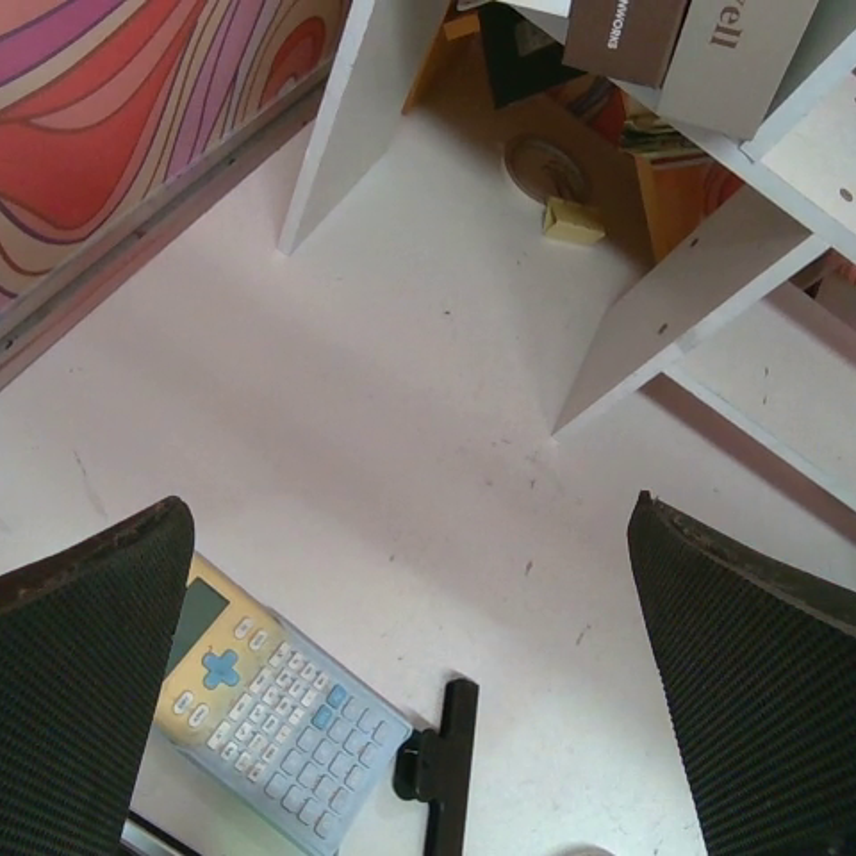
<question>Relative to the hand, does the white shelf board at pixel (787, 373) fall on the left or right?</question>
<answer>right</answer>
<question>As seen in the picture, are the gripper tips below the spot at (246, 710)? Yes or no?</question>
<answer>No</answer>
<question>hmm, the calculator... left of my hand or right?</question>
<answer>left</answer>
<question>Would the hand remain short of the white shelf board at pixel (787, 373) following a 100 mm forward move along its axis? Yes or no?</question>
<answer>Yes</answer>
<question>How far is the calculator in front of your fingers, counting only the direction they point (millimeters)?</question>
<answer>39</answer>
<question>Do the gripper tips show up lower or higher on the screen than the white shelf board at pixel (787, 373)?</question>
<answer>Lower</answer>
